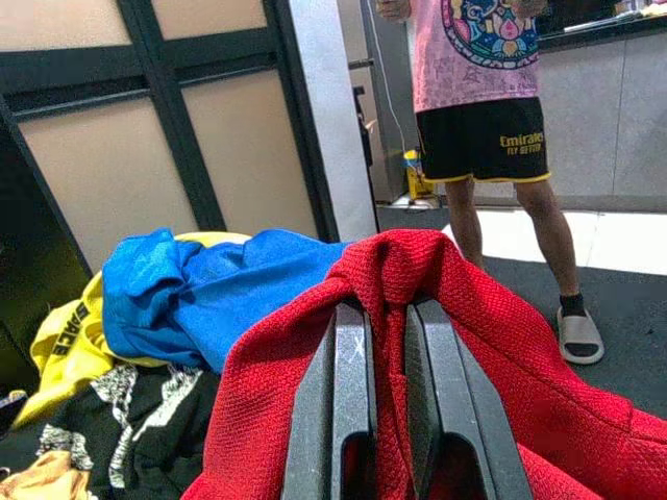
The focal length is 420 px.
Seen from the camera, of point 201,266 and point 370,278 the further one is point 201,266.
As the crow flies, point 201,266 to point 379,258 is 30.8 centimetres.
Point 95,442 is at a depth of 30.7 centimetres.
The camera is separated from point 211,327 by 30.2 centimetres.
